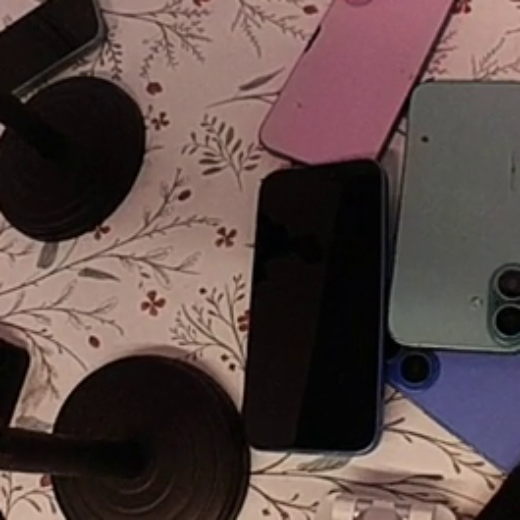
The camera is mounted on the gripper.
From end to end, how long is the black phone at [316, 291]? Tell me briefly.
Around 14.2 centimetres long.
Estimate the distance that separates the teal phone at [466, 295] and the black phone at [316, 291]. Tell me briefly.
Around 7.2 centimetres.
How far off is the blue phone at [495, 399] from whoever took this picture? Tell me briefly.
Around 28.7 centimetres.
